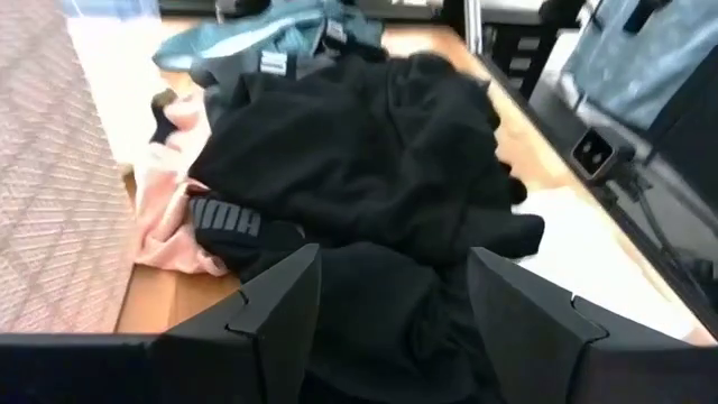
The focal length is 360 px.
Depth-wise, the surface at (302, 275) exceeds the surface at (264, 383) by 20 mm.
The 3D distance between the surface at (196, 254) and the surface at (389, 212) comes to 154 mm.
In the depth comparison of the surface at (196, 254) and the surface at (678, 57), the closer one is the surface at (196, 254).
The surface at (221, 165) lies at roughly 293 mm from the camera.
In this image, the depth of the surface at (38, 294) is roughly 170 mm.
Straight-line distance, the surface at (38, 294) to the surface at (221, 165): 149 mm.
